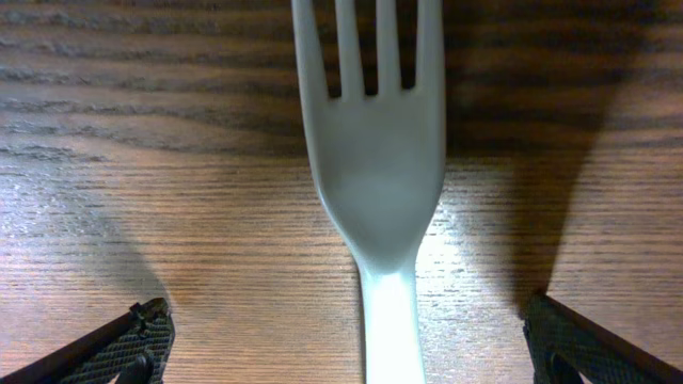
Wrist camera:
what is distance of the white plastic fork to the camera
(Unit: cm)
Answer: approximately 6.5 centimeters
